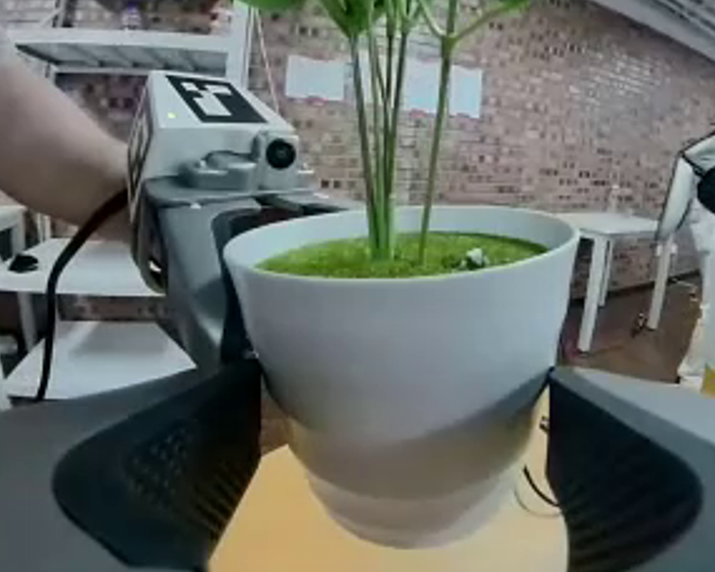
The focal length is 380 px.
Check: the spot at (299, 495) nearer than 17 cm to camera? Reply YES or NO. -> NO
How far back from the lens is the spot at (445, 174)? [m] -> around 2.167 m
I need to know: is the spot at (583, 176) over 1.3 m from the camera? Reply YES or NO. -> YES
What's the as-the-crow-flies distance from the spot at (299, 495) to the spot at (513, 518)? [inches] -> around 8.4 in
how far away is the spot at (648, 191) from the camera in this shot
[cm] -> around 267.9 cm
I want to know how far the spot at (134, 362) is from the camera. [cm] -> around 164.9 cm
